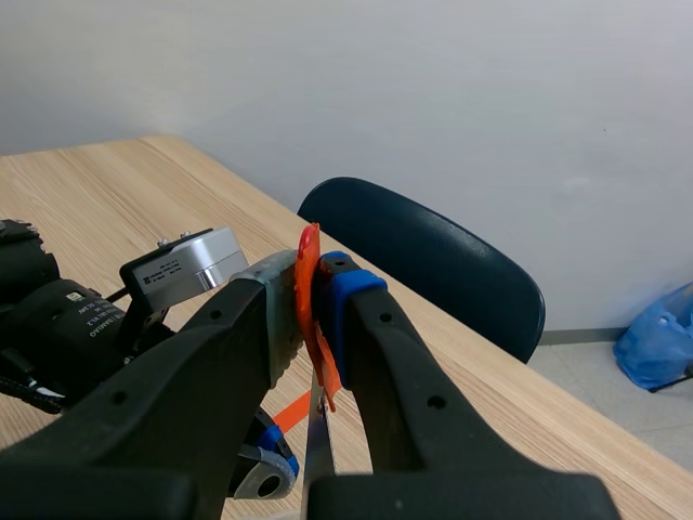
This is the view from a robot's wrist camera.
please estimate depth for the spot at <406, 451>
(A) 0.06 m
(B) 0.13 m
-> A
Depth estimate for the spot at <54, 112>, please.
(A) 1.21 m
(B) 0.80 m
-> B
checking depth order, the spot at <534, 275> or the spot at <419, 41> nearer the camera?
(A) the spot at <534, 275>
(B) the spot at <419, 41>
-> B
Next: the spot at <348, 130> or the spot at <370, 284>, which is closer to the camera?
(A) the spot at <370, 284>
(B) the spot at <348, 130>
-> A
